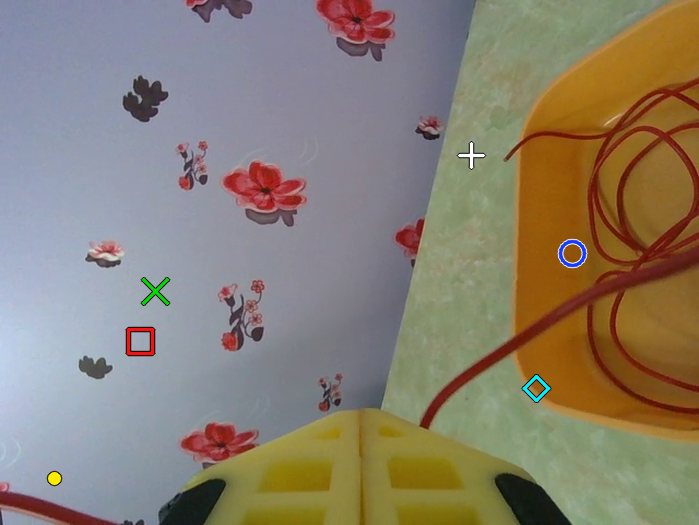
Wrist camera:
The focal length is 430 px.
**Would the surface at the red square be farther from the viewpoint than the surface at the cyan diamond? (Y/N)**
Y

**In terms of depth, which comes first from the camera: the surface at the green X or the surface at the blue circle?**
the surface at the blue circle

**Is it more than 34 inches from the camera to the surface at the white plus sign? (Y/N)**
N

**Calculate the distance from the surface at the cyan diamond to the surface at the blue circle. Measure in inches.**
around 4.7 inches

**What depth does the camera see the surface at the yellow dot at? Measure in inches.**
around 23.6 inches

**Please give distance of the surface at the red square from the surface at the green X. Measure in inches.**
around 3.0 inches

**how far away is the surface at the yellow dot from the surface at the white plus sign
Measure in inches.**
around 28.5 inches

